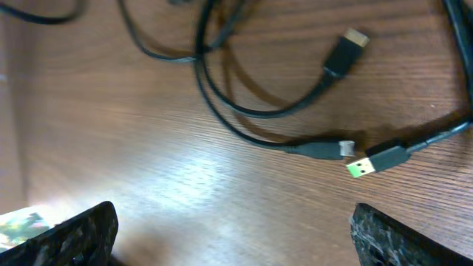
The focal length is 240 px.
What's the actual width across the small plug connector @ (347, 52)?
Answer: 1.5 centimetres.
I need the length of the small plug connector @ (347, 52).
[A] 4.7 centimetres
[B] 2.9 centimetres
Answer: [B]
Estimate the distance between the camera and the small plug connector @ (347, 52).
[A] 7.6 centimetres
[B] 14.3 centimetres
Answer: [B]
